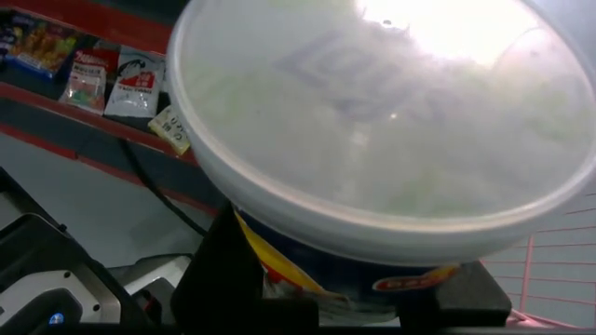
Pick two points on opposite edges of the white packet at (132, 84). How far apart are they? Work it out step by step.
Physical size ≈ 11.4 cm
Opposite edges: (116, 80), (159, 92)
Size in pixels = √((159 − 116)² + (92 − 80)²) = 45 px
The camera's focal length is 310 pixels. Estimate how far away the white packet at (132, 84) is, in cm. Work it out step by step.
Depth = focal length × physical size ÷ size in pixels = 310 × 11.4 ÷ 45 = 78.5 cm
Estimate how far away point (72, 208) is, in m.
1.169
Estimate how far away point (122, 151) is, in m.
1.174
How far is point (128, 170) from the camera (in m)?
1.154
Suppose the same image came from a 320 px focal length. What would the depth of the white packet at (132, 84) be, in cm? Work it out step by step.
Depth = focal length × physical size ÷ size in pixels = 320 × 11.4 ÷ 45 = 81.1 cm
